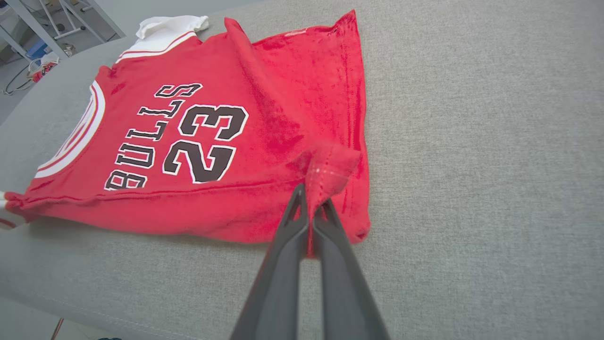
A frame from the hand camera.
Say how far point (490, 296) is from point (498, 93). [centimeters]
roughly 16.3 cm

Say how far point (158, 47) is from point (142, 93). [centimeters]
roughly 8.8 cm

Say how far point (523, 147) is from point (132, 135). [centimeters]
roughly 38.9 cm

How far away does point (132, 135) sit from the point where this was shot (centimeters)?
roughly 27.5 cm

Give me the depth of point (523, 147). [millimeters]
roughly 170 mm

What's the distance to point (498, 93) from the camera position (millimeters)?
roughly 193 mm

